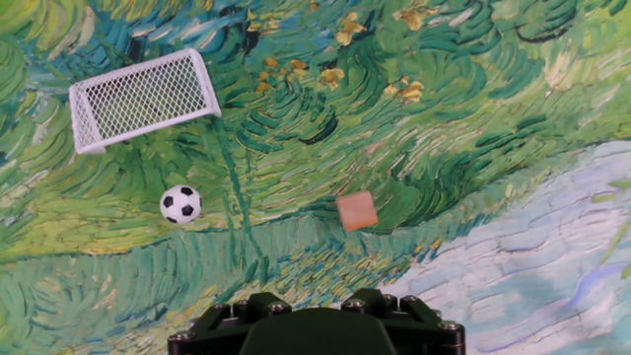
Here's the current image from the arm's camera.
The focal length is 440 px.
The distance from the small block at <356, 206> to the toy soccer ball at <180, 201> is 155 mm.
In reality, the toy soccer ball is 34 mm wide.
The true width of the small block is 31 mm.
